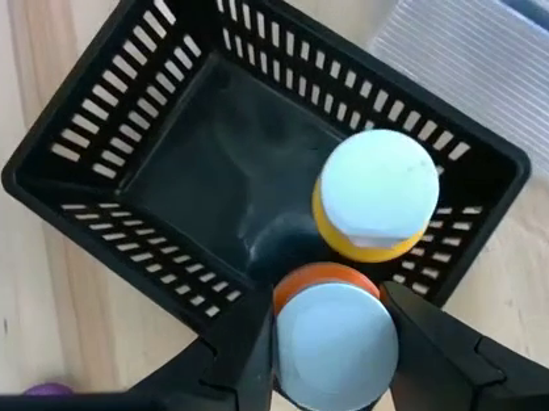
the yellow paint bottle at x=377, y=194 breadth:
2.7 centimetres
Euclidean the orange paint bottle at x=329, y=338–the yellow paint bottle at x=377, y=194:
3.2 centimetres
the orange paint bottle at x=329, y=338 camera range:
8.6 centimetres
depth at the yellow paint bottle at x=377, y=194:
9.4 centimetres
